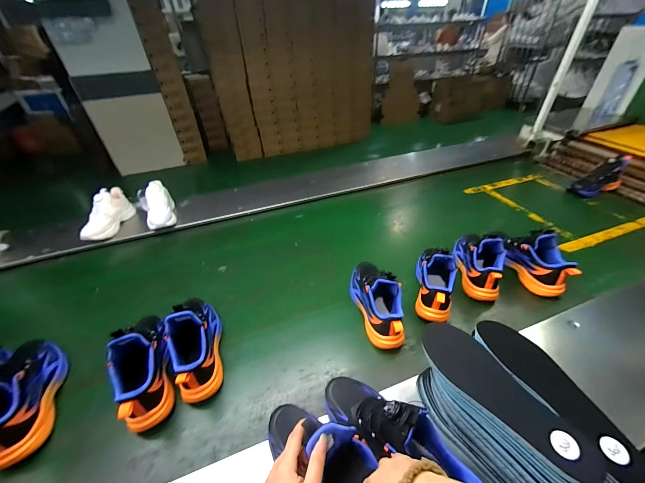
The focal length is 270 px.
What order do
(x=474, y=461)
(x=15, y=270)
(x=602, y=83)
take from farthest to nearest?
(x=602, y=83) > (x=15, y=270) > (x=474, y=461)

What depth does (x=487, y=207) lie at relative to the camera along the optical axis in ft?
3.760

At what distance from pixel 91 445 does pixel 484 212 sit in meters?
1.376

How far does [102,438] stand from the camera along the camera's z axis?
555 mm

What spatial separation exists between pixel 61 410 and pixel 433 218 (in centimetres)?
124.1

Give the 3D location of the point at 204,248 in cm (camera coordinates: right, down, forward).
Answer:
(-47.0, 3.0, 108.9)

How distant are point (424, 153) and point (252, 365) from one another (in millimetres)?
2029

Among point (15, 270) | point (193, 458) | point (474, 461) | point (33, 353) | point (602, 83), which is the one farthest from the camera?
point (602, 83)

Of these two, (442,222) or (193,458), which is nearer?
(193,458)

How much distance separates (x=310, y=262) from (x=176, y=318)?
43.4 cm

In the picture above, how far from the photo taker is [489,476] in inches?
16.50

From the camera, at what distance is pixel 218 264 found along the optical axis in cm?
88.9

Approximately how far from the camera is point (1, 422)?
1.563ft

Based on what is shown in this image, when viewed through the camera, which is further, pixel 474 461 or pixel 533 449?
pixel 474 461

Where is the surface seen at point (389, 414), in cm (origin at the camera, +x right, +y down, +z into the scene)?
(9.3, 24.2, 38.2)

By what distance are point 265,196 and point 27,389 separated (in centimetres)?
147.7

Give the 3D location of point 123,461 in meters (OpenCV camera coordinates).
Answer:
(-0.369, 0.408, 0.507)

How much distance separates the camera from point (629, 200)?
118.7cm

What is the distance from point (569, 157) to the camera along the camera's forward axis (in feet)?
4.735

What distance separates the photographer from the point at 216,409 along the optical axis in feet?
1.889

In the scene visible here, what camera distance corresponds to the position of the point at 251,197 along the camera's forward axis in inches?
72.05

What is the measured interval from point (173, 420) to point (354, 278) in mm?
512

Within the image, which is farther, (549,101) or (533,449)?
(549,101)
